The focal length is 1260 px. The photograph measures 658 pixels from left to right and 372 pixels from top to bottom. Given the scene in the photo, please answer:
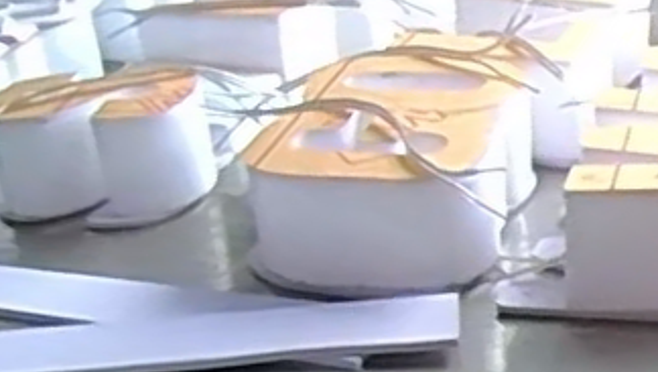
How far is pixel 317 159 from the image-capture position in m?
0.424

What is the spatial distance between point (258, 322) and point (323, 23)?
21.6 cm

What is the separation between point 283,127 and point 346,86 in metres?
0.043

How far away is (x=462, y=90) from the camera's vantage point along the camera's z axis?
1.537ft

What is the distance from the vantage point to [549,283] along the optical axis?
40.6 centimetres

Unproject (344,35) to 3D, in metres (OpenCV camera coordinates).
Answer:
(0.007, -0.070, 0.592)

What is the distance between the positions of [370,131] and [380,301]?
0.223ft

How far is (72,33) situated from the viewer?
601 millimetres

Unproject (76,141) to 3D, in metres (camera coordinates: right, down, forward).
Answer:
(-0.095, -0.017, 0.485)

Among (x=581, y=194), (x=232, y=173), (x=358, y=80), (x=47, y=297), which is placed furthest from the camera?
(x=232, y=173)

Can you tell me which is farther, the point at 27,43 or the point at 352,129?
the point at 27,43

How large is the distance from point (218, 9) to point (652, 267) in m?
0.273

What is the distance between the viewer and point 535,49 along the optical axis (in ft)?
1.613

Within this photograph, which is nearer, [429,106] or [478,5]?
[429,106]

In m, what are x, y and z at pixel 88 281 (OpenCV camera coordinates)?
(-0.084, 0.034, 0.450)

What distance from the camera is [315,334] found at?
0.395 m

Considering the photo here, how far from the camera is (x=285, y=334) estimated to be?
1.299 ft

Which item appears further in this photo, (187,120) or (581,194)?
(187,120)

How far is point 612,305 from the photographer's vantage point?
39.3 cm

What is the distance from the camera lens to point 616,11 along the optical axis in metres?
0.538

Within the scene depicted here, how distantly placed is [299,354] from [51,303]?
0.097 meters

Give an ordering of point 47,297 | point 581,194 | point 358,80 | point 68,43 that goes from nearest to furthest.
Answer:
1. point 581,194
2. point 47,297
3. point 358,80
4. point 68,43

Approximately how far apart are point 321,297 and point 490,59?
0.125m
